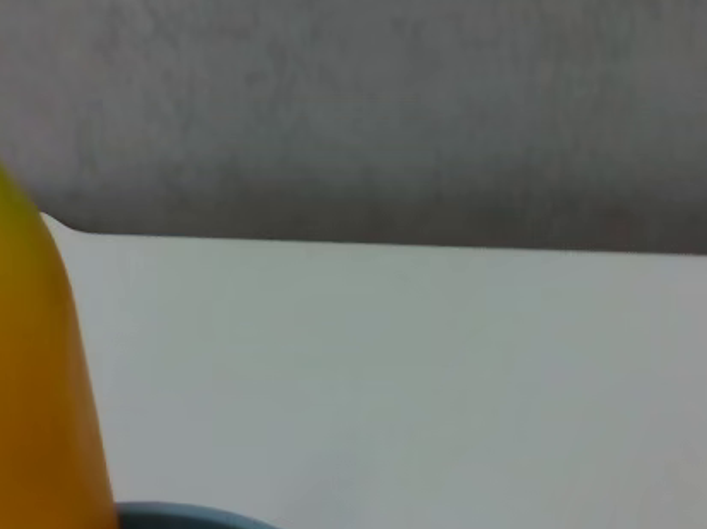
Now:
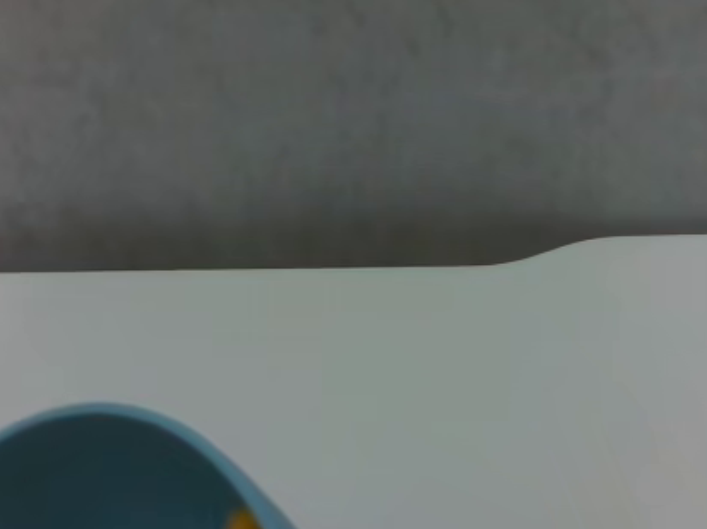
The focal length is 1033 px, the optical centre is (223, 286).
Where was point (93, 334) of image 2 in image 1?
[261, 310]
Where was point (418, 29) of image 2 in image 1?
out of view
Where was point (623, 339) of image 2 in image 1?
out of view
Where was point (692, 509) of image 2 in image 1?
out of view
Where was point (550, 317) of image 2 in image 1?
out of view
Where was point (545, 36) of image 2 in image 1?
out of view
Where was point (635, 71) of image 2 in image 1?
out of view
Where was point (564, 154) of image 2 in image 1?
out of view
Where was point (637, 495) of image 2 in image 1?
out of view
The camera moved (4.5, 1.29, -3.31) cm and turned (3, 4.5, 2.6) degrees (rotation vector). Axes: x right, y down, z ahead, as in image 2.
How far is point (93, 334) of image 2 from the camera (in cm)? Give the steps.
Same point in image 1: (261, 310)
Lens distortion: small
Corrected for the turn = (261, 310) rotated by (-3, -4.5, -2.6) degrees = (182, 364)
Parallax in x = 182 − 93 = 89 px
Pixels from centre = 182 − 223 = -41 px
Depth = (focal length × move right − pixels from centre × move ahead) ÷ parallax = (1033 × 4.5 − (-41) × (-3.31)) ÷ 89 = (4648.5 − 135.71) ÷ 89 = 4512.79 ÷ 89 = 50.7 cm
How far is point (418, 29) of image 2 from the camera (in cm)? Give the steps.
Same point in image 1: out of view, so can't triangulate
Estimated depth ≈ 45.8 cm
